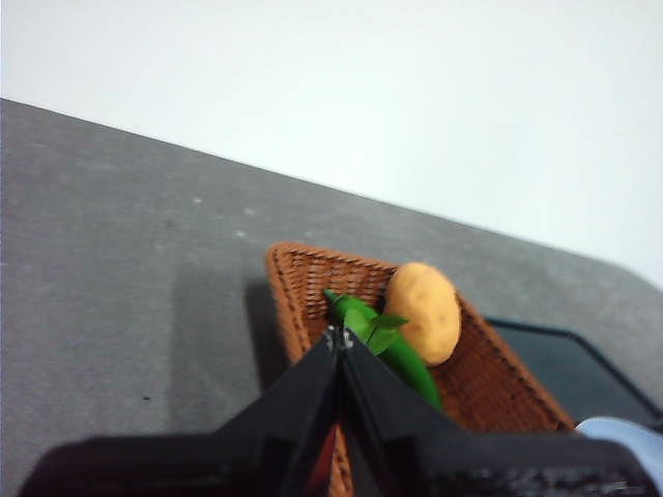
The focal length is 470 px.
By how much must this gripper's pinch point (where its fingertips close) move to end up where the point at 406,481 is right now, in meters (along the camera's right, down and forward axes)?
(0.008, 0.001, -0.062)

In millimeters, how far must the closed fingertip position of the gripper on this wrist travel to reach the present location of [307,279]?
287

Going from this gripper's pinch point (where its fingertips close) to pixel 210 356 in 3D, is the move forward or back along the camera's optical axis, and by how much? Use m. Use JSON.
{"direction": "forward", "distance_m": 0.213}

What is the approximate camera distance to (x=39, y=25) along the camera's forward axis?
1.912 ft

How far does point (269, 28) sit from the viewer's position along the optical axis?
2.140ft

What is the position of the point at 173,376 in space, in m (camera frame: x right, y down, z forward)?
(-0.108, 0.083, 0.308)

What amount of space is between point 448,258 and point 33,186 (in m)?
0.537

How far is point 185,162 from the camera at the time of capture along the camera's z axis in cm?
67.2

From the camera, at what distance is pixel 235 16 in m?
0.633

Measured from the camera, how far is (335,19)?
66.8 centimetres

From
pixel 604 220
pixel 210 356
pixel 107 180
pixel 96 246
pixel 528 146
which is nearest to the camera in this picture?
pixel 210 356

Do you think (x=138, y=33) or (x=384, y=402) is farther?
(x=138, y=33)

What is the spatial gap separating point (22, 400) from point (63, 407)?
2.1 centimetres

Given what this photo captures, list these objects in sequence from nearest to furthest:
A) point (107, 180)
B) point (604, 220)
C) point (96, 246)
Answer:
point (96, 246) < point (107, 180) < point (604, 220)

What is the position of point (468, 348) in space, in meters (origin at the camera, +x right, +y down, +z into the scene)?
(0.109, 0.084, 0.399)

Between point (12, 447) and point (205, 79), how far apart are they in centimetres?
55.6

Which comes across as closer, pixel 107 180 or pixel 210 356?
pixel 210 356

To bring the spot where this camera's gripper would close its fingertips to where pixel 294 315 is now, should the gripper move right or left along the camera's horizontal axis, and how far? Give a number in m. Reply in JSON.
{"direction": "left", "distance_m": 0.030}

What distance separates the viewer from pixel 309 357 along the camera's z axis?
0.360 feet

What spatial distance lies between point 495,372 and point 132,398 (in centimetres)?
26.1

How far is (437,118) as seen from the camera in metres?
0.792

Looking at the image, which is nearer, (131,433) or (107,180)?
(131,433)

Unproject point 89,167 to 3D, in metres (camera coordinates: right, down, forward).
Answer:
(-0.285, -0.094, 0.540)

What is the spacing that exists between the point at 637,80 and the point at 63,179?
927 millimetres

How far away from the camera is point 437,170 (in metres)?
0.848

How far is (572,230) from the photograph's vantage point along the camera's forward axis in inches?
39.49

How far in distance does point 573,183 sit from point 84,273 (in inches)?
34.82
